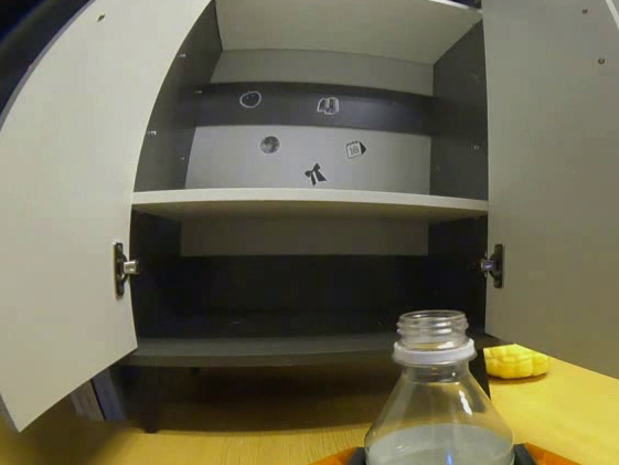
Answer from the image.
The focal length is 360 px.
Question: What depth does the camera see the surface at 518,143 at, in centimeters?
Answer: 36.5 cm

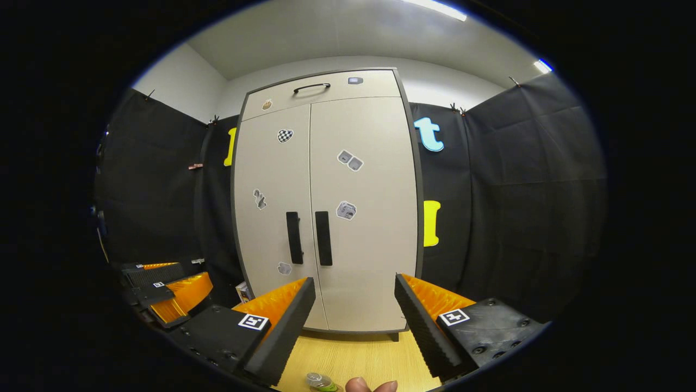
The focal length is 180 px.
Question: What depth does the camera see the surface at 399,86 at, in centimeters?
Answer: 39.8 cm

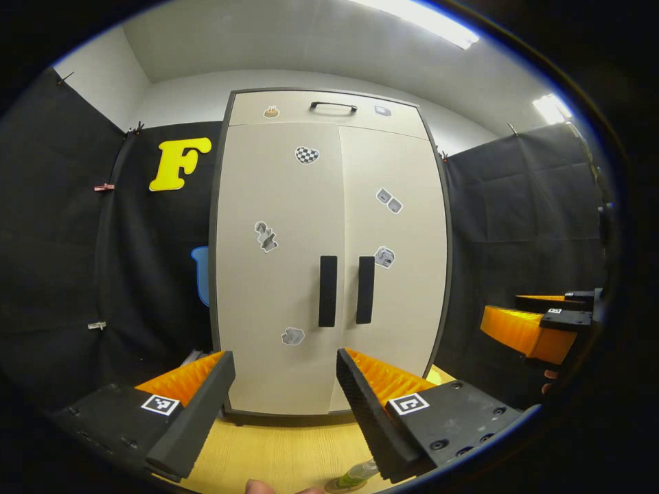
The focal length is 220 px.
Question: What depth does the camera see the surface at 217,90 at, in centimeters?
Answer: 94.1 cm

